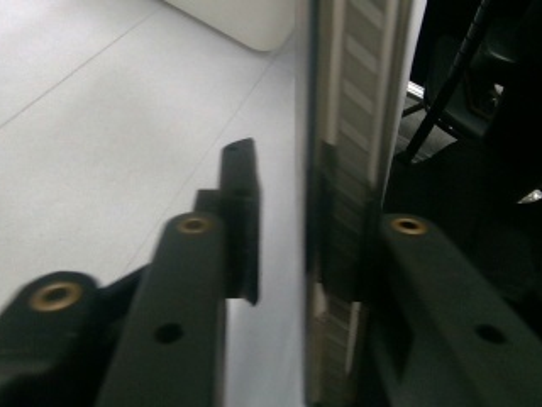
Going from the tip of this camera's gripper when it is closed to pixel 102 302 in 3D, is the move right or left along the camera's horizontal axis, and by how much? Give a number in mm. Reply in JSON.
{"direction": "left", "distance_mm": 30}

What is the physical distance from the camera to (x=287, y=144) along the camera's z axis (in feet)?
0.770

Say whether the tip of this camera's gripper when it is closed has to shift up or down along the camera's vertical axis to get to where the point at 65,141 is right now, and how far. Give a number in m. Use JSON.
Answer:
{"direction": "up", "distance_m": 0.027}

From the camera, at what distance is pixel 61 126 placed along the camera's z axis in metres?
0.189

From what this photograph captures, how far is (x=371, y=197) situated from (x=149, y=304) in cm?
4.7

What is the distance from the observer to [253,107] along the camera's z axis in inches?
9.57

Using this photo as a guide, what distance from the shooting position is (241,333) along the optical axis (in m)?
0.162

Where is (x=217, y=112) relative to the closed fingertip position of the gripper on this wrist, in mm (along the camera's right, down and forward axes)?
(-34, -52, 123)

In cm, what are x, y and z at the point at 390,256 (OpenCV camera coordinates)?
(2.3, 1.0, 7.3)

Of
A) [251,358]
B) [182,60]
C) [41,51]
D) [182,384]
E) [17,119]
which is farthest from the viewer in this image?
[182,60]

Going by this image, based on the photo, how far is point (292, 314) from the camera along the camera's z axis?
175mm

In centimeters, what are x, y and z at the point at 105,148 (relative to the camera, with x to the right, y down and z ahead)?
(-8.7, -2.9, 19.1)

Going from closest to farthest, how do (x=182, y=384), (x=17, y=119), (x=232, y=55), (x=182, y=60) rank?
(x=182, y=384), (x=17, y=119), (x=182, y=60), (x=232, y=55)

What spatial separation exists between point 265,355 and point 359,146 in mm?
120

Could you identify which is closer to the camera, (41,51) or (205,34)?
(41,51)

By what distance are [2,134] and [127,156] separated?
60 millimetres

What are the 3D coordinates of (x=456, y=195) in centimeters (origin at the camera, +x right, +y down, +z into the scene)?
(13.5, -0.6, 27.2)

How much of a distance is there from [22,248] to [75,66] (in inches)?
4.69

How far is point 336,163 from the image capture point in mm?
73

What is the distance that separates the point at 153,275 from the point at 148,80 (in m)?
0.193

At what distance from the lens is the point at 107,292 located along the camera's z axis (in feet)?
0.222

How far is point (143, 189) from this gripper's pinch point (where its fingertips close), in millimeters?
101

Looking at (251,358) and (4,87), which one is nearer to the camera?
(251,358)

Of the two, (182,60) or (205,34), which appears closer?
(182,60)

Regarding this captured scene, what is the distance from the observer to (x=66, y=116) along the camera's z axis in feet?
0.634

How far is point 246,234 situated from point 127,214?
0.109 m

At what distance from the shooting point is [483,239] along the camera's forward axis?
0.252 meters
